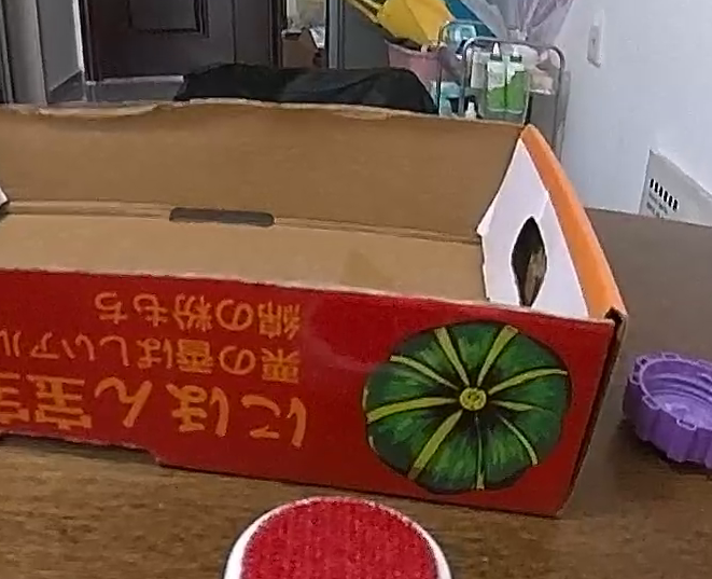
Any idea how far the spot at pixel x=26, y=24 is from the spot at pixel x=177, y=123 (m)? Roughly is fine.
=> 3.7 m.
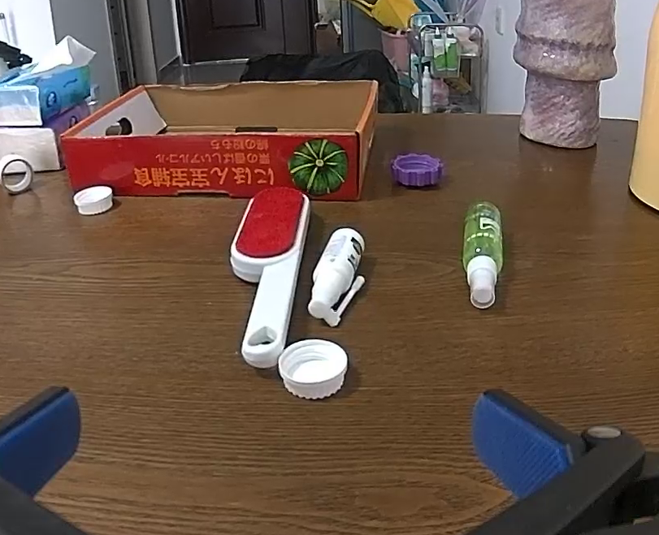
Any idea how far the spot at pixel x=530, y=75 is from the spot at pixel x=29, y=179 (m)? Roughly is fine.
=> 0.6 m.
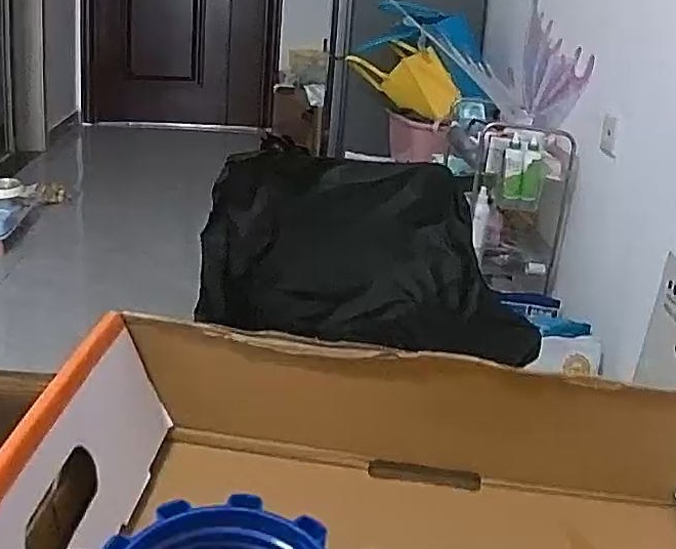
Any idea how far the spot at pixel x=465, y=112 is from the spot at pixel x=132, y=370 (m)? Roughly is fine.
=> 1.9 m.
